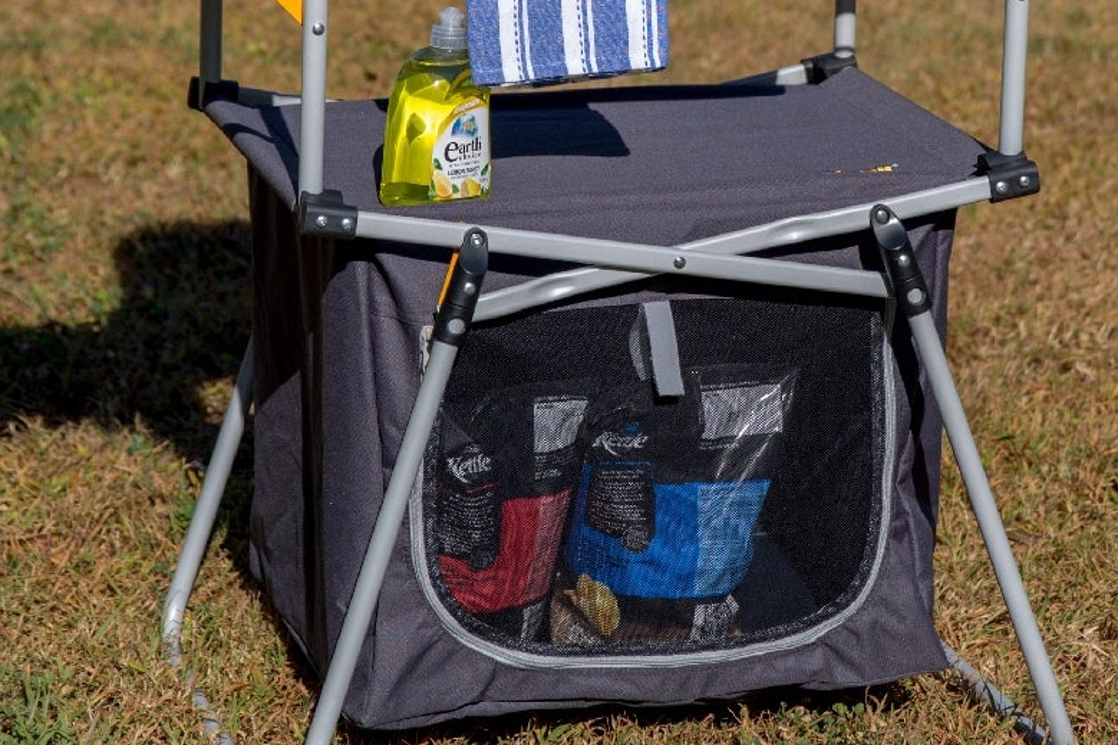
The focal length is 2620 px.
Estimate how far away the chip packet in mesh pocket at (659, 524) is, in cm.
289.8
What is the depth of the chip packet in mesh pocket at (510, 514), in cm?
285.2
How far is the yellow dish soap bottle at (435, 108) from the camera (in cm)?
274.0
